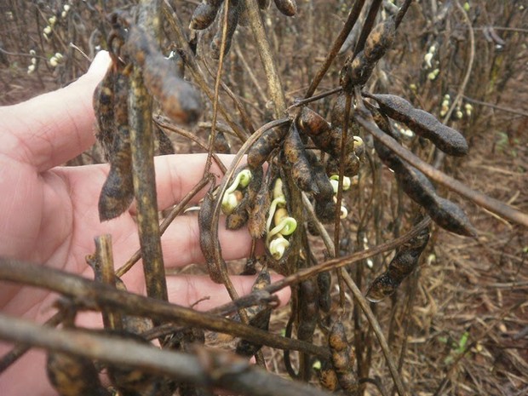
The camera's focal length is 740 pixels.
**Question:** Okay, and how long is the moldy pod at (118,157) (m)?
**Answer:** 0.042 meters

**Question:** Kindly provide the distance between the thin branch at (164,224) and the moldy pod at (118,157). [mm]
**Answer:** 48 millimeters

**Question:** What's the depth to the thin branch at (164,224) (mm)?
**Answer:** 252 millimeters

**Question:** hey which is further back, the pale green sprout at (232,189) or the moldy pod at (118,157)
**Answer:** the pale green sprout

